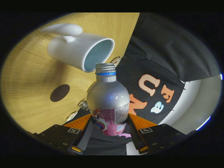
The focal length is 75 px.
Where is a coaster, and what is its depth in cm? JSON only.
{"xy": [59, 93], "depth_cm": 27.3}
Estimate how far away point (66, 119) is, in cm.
48.0
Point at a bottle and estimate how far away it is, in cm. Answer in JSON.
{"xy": [108, 103], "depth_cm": 9.5}
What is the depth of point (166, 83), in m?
0.790
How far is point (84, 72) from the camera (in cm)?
36.7
